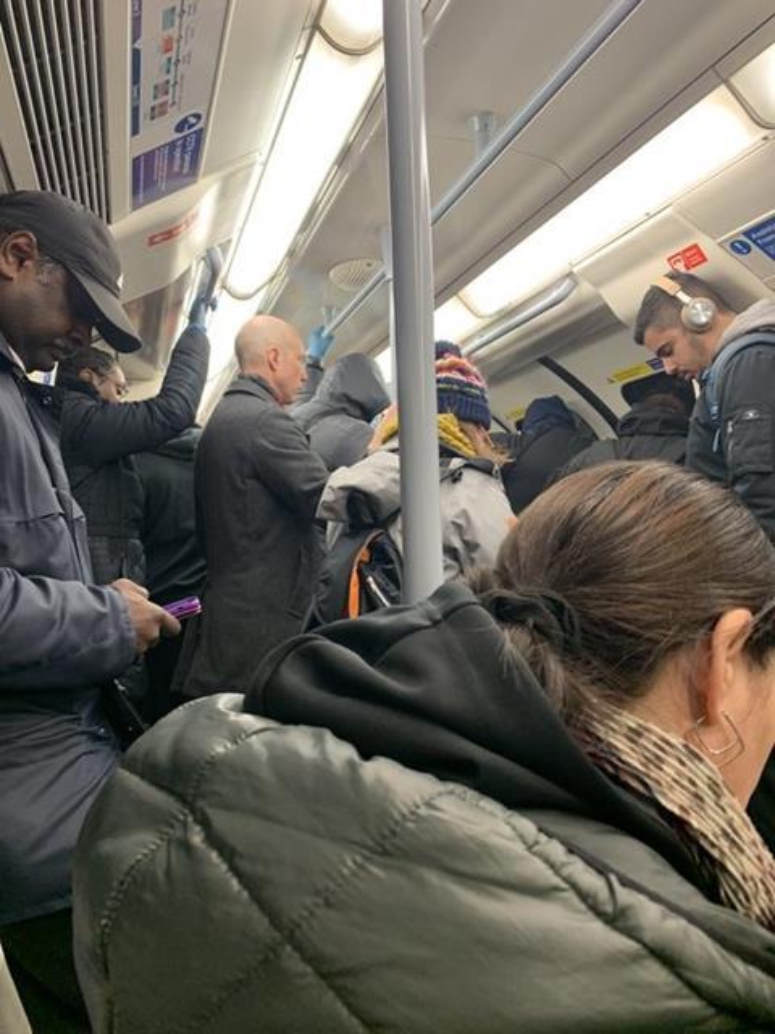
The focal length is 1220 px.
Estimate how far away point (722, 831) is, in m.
1.49
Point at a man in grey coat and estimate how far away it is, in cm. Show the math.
Pixel: (254, 512)
Endpoints: (238, 690), (273, 319)
Span in pixels = sqrt((273 - 238)**2 + (690 - 319)**2) = 373 px
Real span ~ 87.9 cm
Distance = focal length * real span / span in pixels = 1220 * 87.9 / 373 = 287.5 cm
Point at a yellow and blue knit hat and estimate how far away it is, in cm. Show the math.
Pixel: (460, 386)
Endpoints: (438, 341), (483, 427)
Span in pixels = sqrt((483 - 438)**2 + (427 - 341)**2) = 97 px
Real span ~ 21.1 cm
Distance = focal length * real span / span in pixels = 1220 * 21.1 / 97 = 265.4 cm
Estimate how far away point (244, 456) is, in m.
2.88
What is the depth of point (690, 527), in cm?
158.7
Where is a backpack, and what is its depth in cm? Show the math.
Pixel: (367, 561)
Endpoints: (307, 630), (465, 459)
Span in pixels = sqrt((465 - 307)**2 + (630 - 459)**2) = 233 px
Real span ~ 47.4 cm
Distance = focal length * real span / span in pixels = 1220 * 47.4 / 233 = 248.2 cm
